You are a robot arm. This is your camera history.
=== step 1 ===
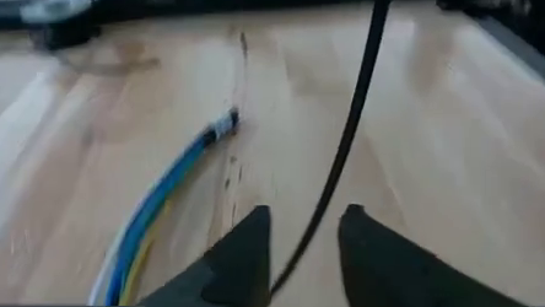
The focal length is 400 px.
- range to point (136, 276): 17.5 cm
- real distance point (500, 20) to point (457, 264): 36.3 cm
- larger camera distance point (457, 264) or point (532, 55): Point (532, 55)
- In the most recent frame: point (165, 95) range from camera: 30.2 cm
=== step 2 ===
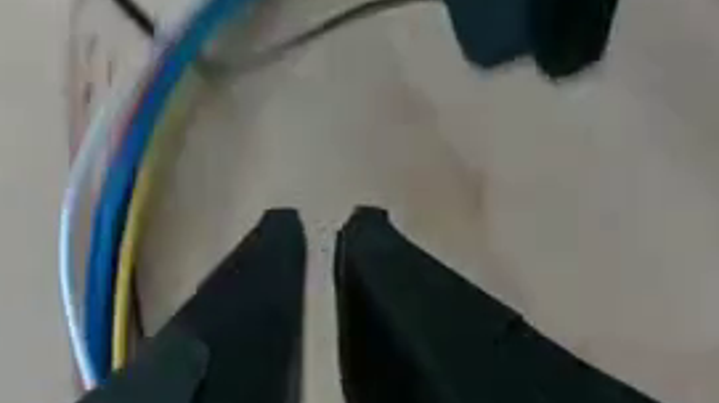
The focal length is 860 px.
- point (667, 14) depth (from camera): 24.2 cm
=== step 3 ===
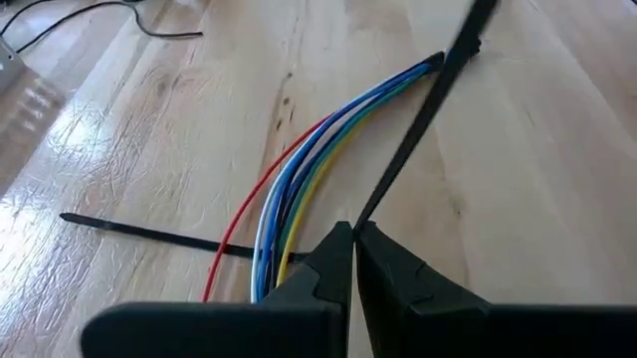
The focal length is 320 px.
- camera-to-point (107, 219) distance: 17.3 cm
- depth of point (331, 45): 23.2 cm
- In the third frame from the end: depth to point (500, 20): 43.1 cm
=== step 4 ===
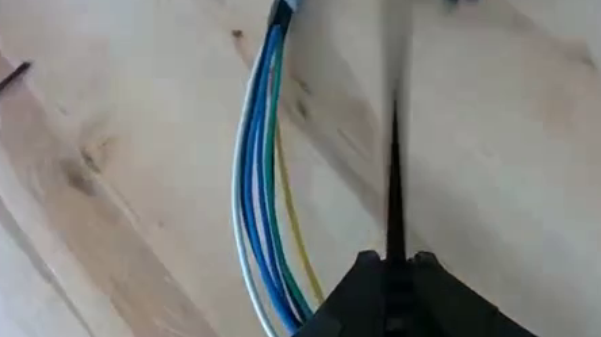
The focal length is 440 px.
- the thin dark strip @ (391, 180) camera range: 16.7 cm
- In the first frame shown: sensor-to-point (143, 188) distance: 22.1 cm
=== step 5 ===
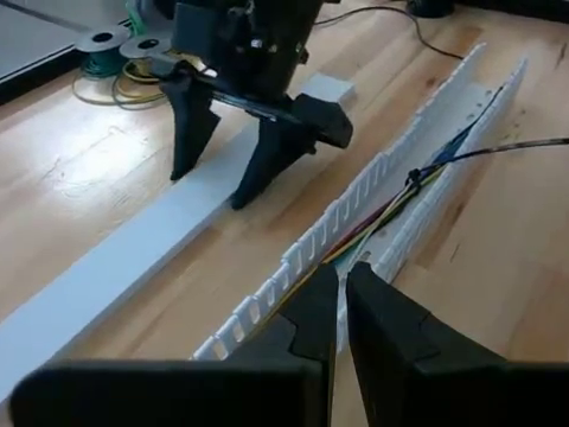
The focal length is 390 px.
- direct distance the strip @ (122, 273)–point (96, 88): 29.1 cm
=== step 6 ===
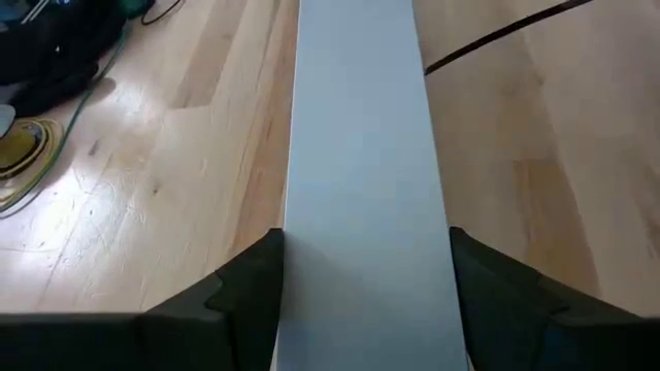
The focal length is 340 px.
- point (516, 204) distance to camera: 19.5 cm
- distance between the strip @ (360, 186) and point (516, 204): 13.4 cm
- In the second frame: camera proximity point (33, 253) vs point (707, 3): Point (33, 253)
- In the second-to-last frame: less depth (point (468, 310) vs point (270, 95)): Point (468, 310)
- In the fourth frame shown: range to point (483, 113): 16.3 cm
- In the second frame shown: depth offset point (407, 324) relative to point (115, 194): -12.9 cm
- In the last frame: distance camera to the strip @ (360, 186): 10.6 cm
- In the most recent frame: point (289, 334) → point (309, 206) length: 3.7 cm
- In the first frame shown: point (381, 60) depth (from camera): 32.7 cm
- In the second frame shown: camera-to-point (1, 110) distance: 23.3 cm
